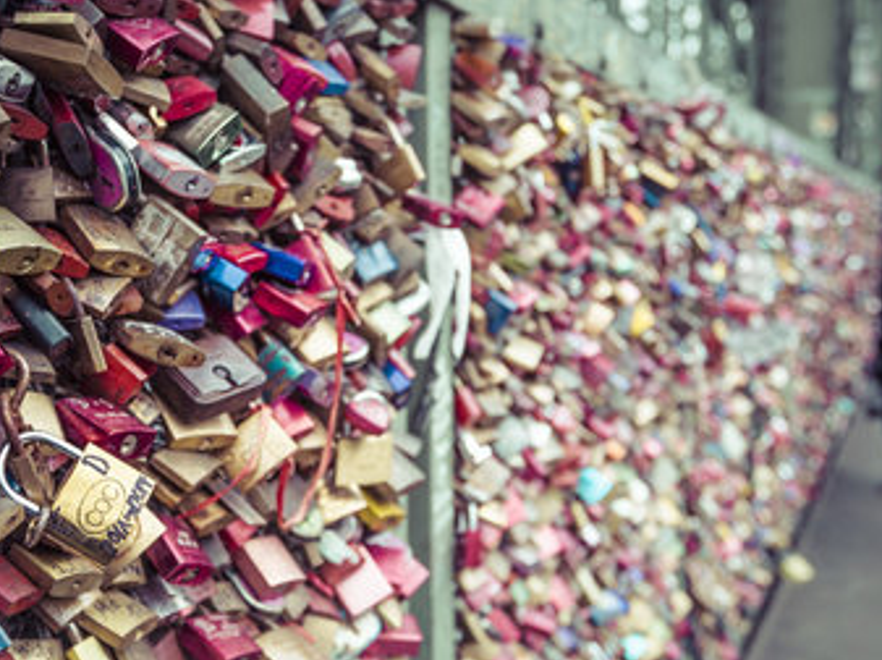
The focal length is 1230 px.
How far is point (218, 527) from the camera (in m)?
0.600
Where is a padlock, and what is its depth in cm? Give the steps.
Position in the image: (92, 504)
Edge pixels: (1, 451), (155, 540)
Size in the image = √((155 - 1)² + (540 - 451)²) = 178 px
Real size ≈ 7.7 cm
Depth = focal length · real size / size in the image = 1230 · 7.7 / 178 = 53.2 cm
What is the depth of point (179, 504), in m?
0.580
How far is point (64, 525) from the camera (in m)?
0.524
